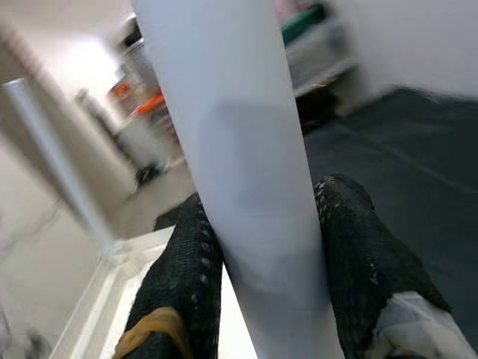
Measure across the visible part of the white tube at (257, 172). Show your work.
Real span ≈ 2.6 cm
Edges: (199, 191), (306, 158)
Apparent span = √((306 − 199)² + (191 − 158)²) = 112 px
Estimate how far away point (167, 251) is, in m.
0.067
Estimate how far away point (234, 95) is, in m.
0.060
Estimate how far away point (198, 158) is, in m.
0.067
